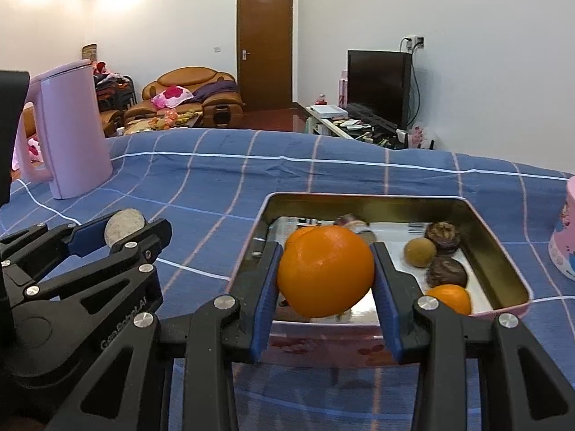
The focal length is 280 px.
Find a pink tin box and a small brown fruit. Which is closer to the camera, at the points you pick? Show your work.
Pink tin box: at (507, 275), depth ≈ 16.8 cm
Small brown fruit: at (419, 252), depth ≈ 22.7 cm
Comparison: 16.8 < 22.7
Closer to the camera: pink tin box
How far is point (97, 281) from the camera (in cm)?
8.3
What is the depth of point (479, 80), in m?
1.09
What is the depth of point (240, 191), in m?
0.34
